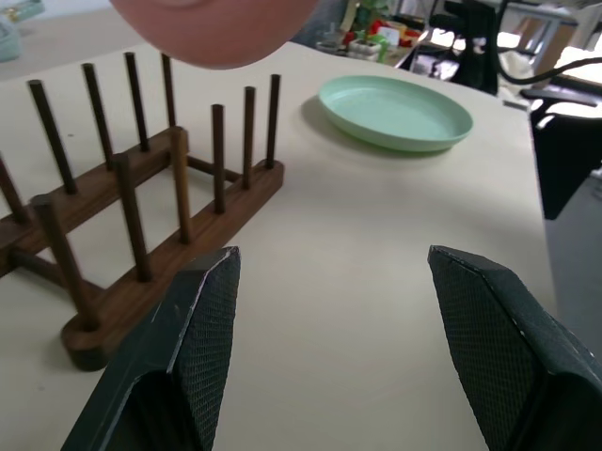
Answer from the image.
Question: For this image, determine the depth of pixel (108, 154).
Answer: Approximately 285 millimetres.

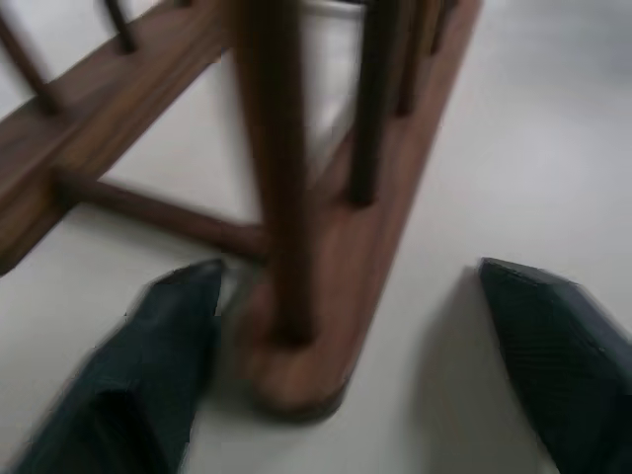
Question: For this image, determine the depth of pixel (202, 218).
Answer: Approximately 110 millimetres.

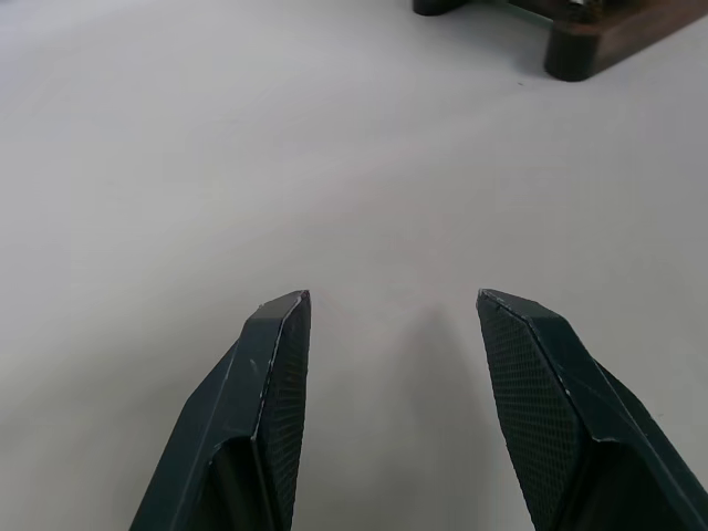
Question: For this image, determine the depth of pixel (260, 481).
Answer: Approximately 61 millimetres.

